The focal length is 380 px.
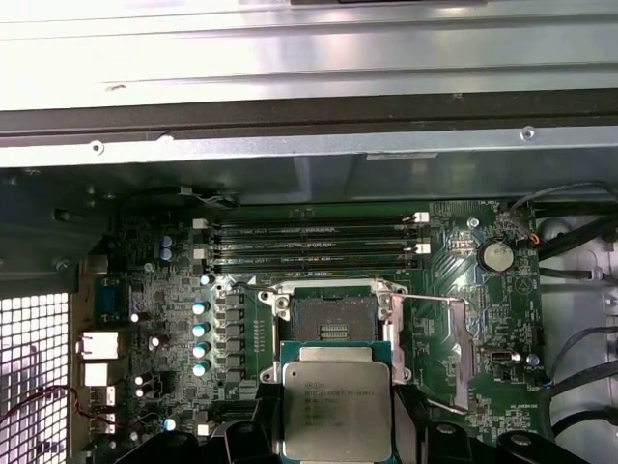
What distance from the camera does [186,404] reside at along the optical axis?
26.3cm

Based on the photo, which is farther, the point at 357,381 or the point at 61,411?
the point at 61,411

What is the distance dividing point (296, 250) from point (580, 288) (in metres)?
0.21

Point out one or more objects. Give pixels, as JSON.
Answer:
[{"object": "cpu cover", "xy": [462, 354]}, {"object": "thin wire locking lever", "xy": [430, 298]}]

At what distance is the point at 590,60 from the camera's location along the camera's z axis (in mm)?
291

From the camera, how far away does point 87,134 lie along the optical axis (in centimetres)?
12.3

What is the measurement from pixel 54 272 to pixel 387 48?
0.28 m

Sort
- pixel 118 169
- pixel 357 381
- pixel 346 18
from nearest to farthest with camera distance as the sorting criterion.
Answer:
pixel 357 381, pixel 118 169, pixel 346 18

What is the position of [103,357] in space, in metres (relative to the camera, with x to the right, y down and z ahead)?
(-0.129, 0.075, 0.238)

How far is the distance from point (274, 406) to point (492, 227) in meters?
0.20

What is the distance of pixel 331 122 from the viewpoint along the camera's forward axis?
12.2 cm

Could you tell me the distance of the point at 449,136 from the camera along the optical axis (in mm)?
120

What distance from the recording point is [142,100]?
0.30m

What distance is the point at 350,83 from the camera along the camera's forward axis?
29.6 cm

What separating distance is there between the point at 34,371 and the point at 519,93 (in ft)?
0.85

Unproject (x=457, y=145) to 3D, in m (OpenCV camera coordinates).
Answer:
(0.047, -0.029, 0.120)

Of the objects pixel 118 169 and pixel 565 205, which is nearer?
pixel 118 169

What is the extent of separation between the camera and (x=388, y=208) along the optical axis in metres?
0.27
